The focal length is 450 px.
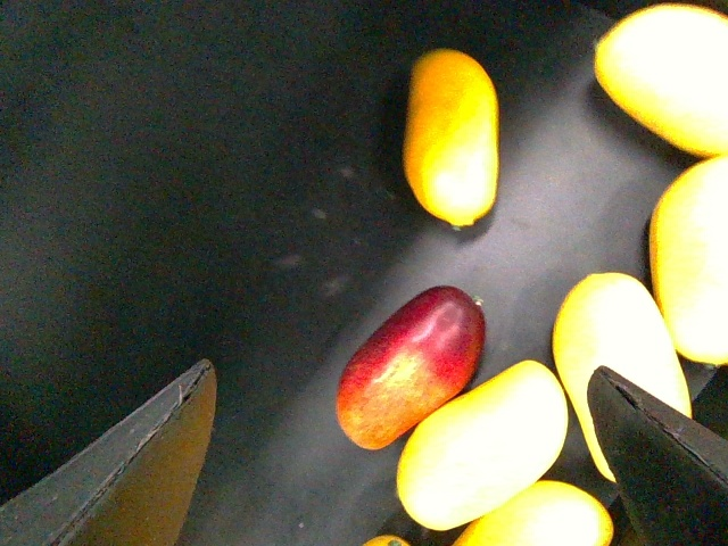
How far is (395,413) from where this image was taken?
0.255 metres

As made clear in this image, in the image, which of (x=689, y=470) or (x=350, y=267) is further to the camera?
(x=350, y=267)

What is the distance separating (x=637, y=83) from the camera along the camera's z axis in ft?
0.825

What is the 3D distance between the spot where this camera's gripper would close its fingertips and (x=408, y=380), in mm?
157

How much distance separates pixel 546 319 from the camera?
284 mm

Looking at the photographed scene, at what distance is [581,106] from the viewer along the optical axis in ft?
0.970

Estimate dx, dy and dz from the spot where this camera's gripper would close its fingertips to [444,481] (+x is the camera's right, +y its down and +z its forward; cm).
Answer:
(3.4, 8.4, 13.6)

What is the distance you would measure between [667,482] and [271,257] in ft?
0.944

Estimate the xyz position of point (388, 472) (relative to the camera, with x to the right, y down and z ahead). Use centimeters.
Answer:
(1.6, 12.6, 29.2)

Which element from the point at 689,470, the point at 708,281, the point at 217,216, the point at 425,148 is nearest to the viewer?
the point at 689,470

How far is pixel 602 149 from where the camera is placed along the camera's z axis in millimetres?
290

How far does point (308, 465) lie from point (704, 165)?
11.73 inches

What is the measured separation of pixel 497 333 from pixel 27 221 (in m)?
0.401

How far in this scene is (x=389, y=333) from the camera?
26.6cm

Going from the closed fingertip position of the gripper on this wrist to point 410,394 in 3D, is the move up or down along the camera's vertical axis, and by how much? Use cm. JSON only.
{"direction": "down", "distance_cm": 4.2}

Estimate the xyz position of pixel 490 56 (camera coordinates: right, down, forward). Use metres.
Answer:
(0.088, -0.155, 0.313)

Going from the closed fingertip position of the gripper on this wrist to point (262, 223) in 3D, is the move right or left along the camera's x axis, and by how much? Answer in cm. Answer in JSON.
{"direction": "left", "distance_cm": 8.4}

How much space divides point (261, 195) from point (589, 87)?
0.785 feet

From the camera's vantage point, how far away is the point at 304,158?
336 millimetres

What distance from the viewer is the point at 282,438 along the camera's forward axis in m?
0.314

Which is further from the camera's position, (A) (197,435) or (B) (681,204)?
(B) (681,204)

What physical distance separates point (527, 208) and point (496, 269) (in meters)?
0.044

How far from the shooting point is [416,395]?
0.831 ft

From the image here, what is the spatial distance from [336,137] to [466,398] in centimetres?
20.4

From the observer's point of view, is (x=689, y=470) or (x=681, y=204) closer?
(x=689, y=470)

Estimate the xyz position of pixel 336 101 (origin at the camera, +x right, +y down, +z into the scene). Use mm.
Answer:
(-21, -131, 336)

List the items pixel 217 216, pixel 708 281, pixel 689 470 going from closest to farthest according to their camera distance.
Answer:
1. pixel 689 470
2. pixel 708 281
3. pixel 217 216
